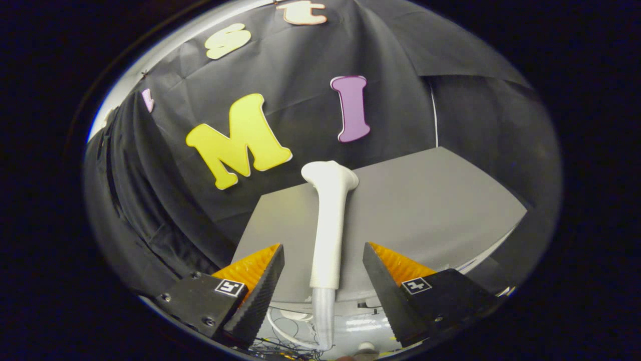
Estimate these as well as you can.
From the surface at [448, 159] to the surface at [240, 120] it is 64.2 cm.
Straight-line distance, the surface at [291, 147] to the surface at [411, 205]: 47.7 cm.
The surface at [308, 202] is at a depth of 32.7 cm.
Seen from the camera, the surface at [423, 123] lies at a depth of 55.3 cm.
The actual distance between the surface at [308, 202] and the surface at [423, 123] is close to 61.1 cm.
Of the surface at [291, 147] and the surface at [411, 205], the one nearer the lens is the surface at [411, 205].
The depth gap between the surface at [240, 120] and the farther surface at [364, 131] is 14.3 cm.
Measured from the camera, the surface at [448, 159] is 29.2 cm away.
